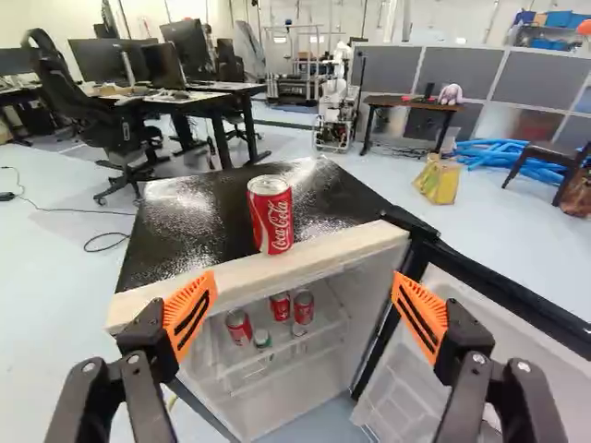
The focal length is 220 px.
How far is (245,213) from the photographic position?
17.13 inches

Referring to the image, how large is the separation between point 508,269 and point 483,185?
4.246 ft

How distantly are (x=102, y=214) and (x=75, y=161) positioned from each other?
5.494 ft

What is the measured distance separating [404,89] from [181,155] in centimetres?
305.1

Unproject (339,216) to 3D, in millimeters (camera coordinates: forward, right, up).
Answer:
(414, 66, 28)

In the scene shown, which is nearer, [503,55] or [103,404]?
[103,404]

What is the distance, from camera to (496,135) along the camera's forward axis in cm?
280.3

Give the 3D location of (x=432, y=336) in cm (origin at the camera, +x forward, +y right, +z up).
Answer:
(12.5, 7.3, -6.0)

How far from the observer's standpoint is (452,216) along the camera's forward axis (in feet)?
6.041

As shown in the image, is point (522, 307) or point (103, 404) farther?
point (522, 307)

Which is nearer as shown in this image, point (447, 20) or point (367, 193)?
point (367, 193)

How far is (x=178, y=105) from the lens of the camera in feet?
4.617

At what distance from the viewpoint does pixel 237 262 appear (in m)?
0.314

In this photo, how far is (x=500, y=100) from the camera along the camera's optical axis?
2.594 meters

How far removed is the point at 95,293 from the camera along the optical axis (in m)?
1.166

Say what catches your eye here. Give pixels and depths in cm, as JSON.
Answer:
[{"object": "fridge", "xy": [322, 252], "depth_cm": 33.2}]

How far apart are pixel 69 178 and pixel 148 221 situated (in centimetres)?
294.1

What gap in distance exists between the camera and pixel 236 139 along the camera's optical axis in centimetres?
334.3
